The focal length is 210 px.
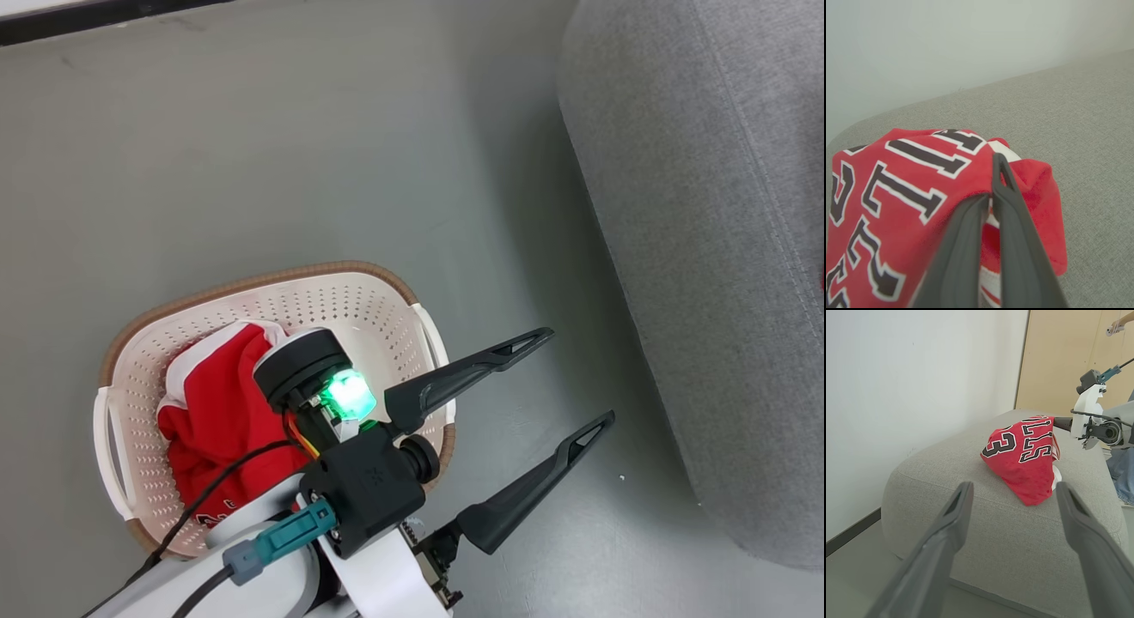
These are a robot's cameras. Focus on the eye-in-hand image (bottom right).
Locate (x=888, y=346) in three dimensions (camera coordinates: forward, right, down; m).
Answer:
(0.704, -0.282, -0.369)

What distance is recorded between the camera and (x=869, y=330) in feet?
2.095

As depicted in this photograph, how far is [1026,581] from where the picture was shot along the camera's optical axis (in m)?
0.388

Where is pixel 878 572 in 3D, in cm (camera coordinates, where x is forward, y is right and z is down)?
(60.4, -27.9, 30.3)

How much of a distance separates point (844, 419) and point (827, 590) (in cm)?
47.6

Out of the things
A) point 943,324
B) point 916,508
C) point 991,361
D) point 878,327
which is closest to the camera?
point 916,508

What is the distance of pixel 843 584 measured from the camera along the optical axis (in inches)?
23.81

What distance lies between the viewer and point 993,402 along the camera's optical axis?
5.085 ft

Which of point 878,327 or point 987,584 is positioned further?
point 878,327

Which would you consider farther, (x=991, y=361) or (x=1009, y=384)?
(x=1009, y=384)

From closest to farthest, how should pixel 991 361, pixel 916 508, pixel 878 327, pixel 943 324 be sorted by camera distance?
pixel 916 508, pixel 878 327, pixel 943 324, pixel 991 361

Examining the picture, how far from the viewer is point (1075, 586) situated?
13.74 inches

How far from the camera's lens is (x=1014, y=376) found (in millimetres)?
1811

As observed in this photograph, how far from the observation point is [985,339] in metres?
1.209

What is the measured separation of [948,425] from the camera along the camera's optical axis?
110.5 cm

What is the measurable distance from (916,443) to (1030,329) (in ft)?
4.793

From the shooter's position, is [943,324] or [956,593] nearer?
[956,593]

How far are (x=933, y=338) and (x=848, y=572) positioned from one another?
0.859m

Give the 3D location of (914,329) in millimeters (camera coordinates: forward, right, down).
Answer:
(764, -223, -464)

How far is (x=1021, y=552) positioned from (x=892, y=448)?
0.631m

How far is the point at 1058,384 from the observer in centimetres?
174.3

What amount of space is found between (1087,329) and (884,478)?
1.797m

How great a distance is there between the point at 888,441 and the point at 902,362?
277 mm
